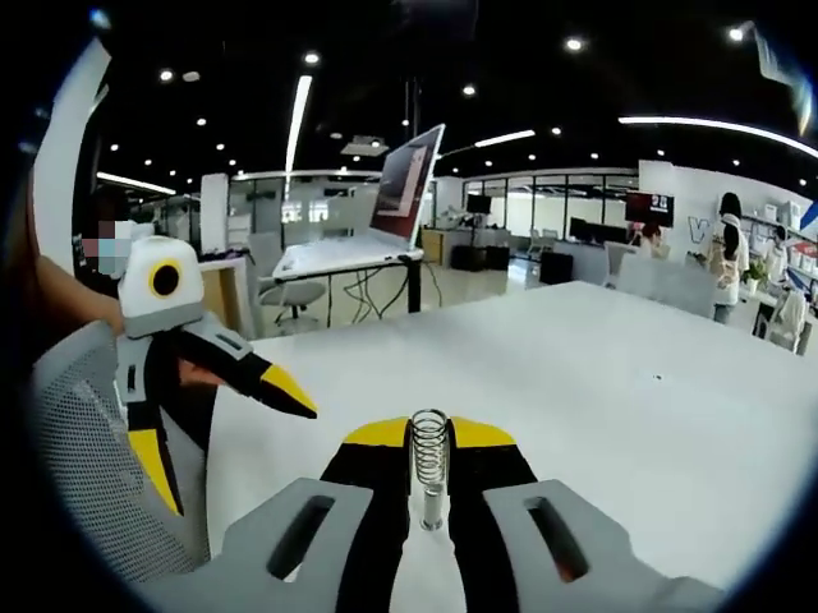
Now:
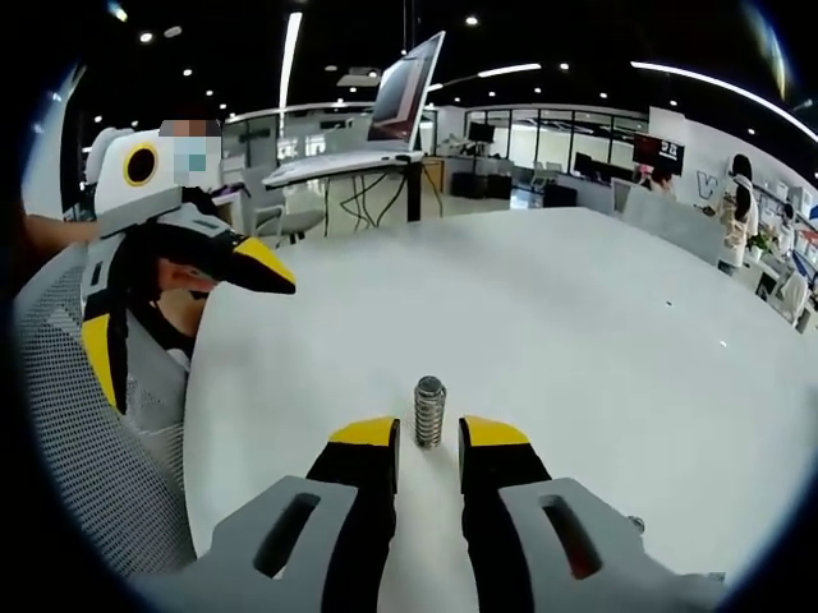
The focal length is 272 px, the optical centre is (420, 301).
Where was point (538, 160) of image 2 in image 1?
[534, 227]
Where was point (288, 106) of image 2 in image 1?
[294, 170]
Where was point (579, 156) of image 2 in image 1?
[574, 221]
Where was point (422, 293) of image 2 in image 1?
[422, 393]
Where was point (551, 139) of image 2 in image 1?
[546, 205]
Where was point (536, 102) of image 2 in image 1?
[530, 169]
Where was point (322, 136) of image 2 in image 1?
[326, 202]
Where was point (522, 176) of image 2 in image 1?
[519, 245]
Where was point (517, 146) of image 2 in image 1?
[513, 214]
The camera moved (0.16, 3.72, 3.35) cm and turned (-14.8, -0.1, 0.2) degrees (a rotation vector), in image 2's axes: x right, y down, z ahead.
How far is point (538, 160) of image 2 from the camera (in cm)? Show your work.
Match in image 1: (534, 227)
Lens distortion: too large to triangulate
Estimated depth ~ 447.9 cm
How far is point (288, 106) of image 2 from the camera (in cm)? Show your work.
Match in image 1: (294, 170)
Lens distortion: too large to triangulate
Estimated depth ~ 380.2 cm
